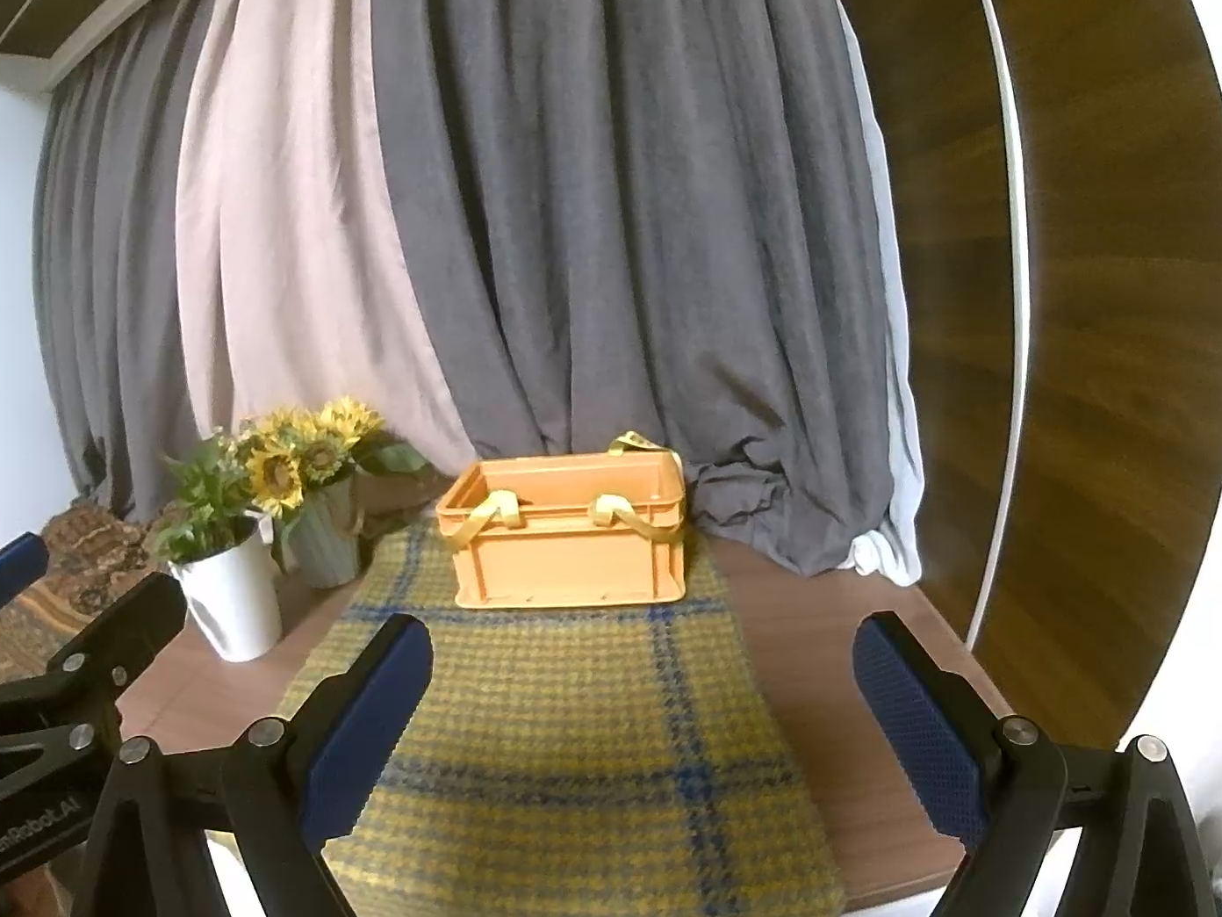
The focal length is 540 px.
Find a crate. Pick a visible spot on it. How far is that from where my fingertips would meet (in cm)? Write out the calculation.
Where the fingertips would meet: pixel (646, 610), depth ~ 12.9 cm
Crate: pixel (568, 559), depth ~ 63.2 cm
Forward = object depth - fingertip depth = 63.2 - 12.9 = 50.3 cm
Right of the fingertips ~ -8.8 cm
Down from the fingertips ~ 8.1 cm
Distance = sqrt(forward**2 + right**2 + down**2) = sqrt(50.3**2 + (-8.8)**2 + 8.1**2) = 51.7 cm
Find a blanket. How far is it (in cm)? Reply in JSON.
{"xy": [581, 779], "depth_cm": 39.4}
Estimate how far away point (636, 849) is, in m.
0.324
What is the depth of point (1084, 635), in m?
0.317
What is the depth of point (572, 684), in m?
0.514
